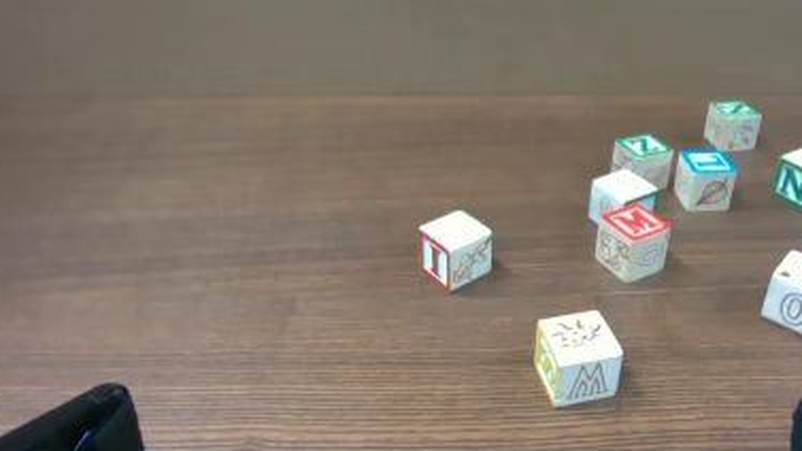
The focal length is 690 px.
Question: Would the pale wooden cube at (x=579, y=356) appear on the left or right if this photo were shown mirrored?
Answer: Left.

Question: If you counted objects on each side of the photo's vertical midline, which side's count, left or right, would include the pale wooden cube at (x=579, y=356)?
Answer: Right.

